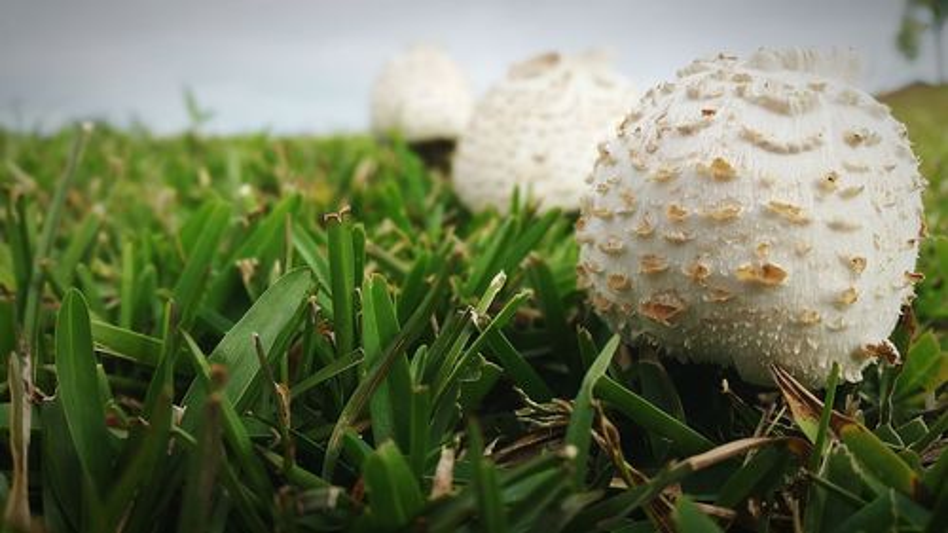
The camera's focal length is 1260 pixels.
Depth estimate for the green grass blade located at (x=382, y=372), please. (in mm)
About 237 millimetres.
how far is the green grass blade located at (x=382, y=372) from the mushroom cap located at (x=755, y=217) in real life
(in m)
roughly 0.078 metres
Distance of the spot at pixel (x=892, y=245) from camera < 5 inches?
No
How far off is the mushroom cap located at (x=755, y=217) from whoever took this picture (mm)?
I'd say 245 millimetres.
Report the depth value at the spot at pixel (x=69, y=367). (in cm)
Estimated at 23.3 centimetres.
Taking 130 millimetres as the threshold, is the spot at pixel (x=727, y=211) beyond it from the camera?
Yes
